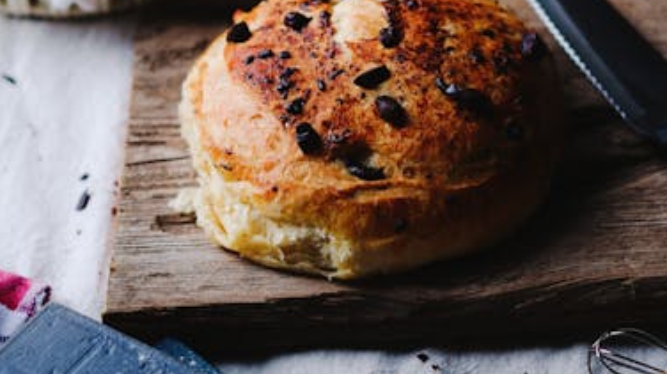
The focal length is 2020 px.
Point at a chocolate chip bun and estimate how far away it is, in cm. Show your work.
Location: (369, 124)
Edges: (192, 156), (557, 89)
Span in pixels = sqrt((557 - 192)**2 + (156 - 89)**2) = 371 px
Physical span ~ 12.6 cm
Depth = focal length * physical span / span in pixels = 2020 * 12.6 / 371 = 68.6 cm
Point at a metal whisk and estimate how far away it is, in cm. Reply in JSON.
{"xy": [625, 360], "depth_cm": 67.7}
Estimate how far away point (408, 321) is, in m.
0.676
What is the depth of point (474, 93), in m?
0.687
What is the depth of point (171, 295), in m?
0.675
